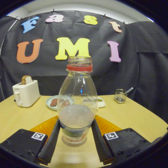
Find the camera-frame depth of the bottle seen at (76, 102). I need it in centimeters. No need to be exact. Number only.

9

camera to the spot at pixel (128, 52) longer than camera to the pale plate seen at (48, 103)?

yes

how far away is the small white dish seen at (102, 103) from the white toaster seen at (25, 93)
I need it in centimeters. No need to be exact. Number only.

50

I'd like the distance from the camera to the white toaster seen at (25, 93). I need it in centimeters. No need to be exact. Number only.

35

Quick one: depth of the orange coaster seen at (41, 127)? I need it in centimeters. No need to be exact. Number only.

8

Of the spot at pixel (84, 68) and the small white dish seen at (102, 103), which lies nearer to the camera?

spot at pixel (84, 68)

